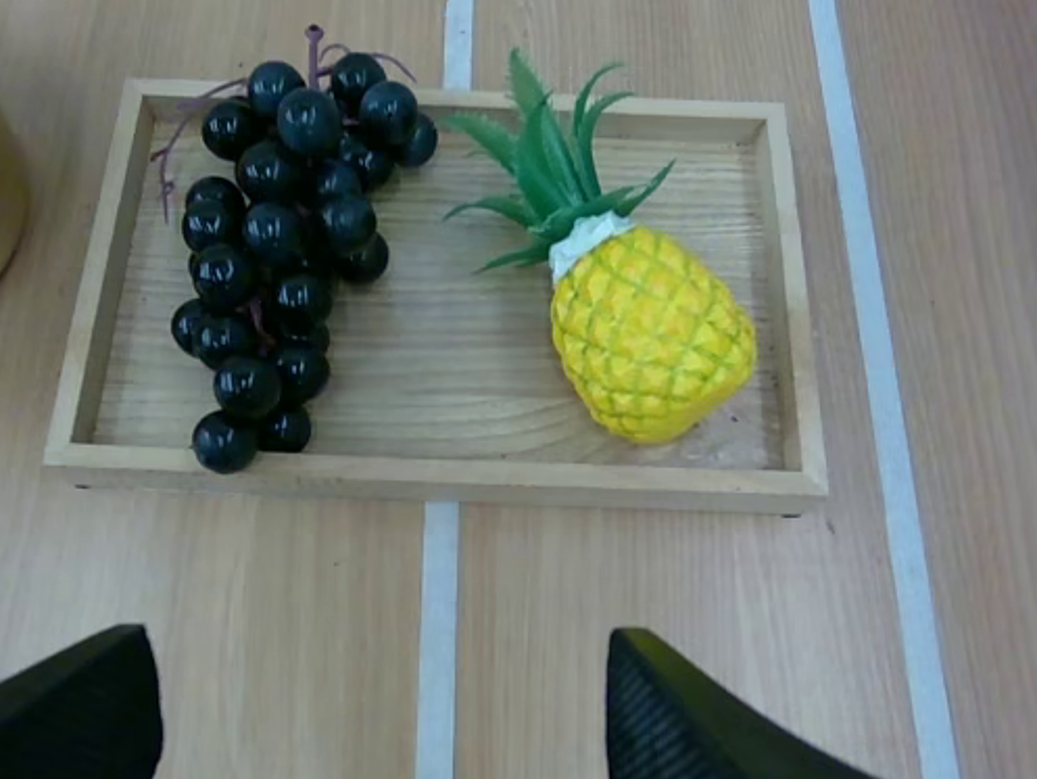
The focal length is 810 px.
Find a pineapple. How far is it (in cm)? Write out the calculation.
Pixel: (649, 331)
Edges: (522, 129), (713, 410)
Size in pixels = √((713 - 522)² + (410 - 129)²) = 340 px
Physical size ≈ 10.8 cm
Distance = focal length · physical size / size in pixels = 810 · 10.8 / 340 = 25.7 cm
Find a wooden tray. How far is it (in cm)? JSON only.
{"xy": [447, 402], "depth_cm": 29.4}
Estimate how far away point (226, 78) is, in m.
0.347
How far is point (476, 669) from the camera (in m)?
0.272
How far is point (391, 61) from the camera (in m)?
0.351
